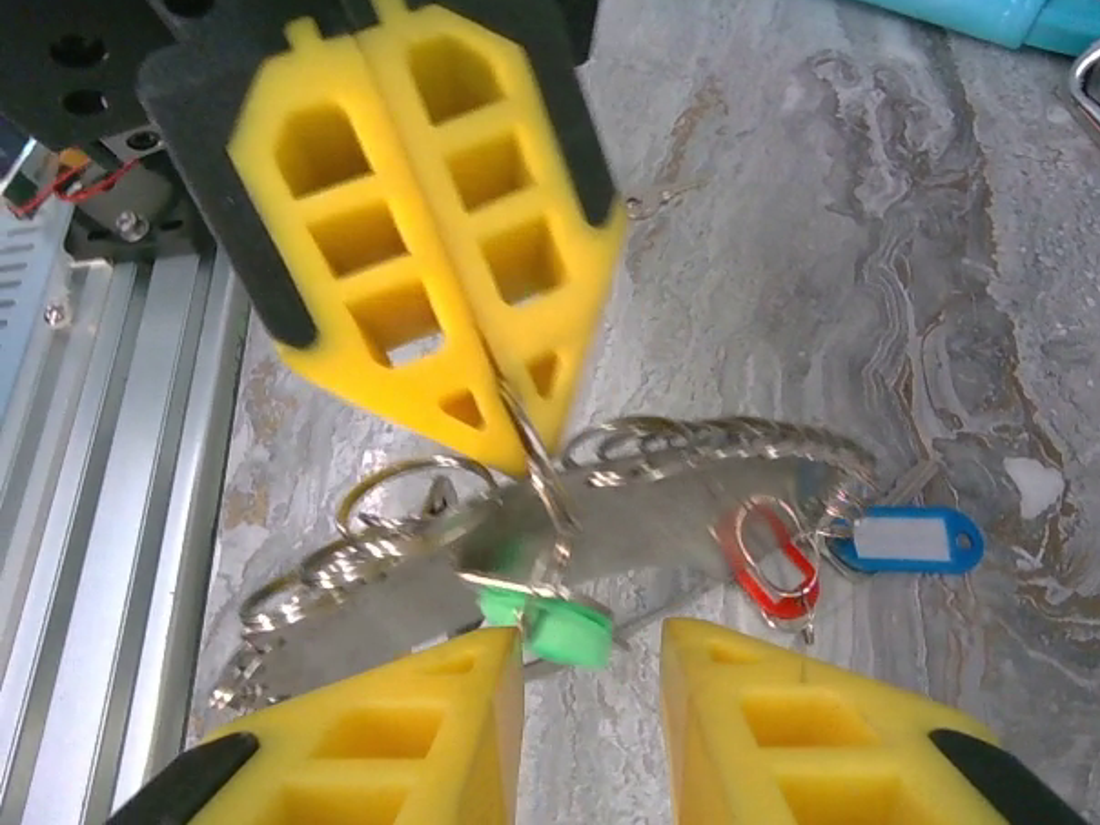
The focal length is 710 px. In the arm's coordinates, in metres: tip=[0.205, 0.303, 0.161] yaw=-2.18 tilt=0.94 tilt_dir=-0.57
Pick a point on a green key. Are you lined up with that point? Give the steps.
Green key: at (565, 634)
Spot straight below the gripper: (620, 726)
Gap right in the image ≈ -0.005 m
Gap up in the image ≈ 0.006 m
Image right, in the arm's axes = (cos(yaw), sin(yaw)) = (cos(-2.18), sin(-2.18)) = (-0.572, -0.820)
Image up, in the arm's axes = (-sin(yaw), cos(yaw)) = (0.820, -0.572)
Move = gap right × image right + gap up × image up = -0.005 × (-0.572, -0.820) + 0.006 × (0.820, -0.572) = (0.008, 0.001) m
Goal = tip + move = (0.205, 0.303) + (0.008, 0.001) = (0.213, 0.304) m
Distance to move = √(0.008² + 0.001²) = 0.008 m
Lined up (within 0.02 m)? 0.008 < 0.02, so yes
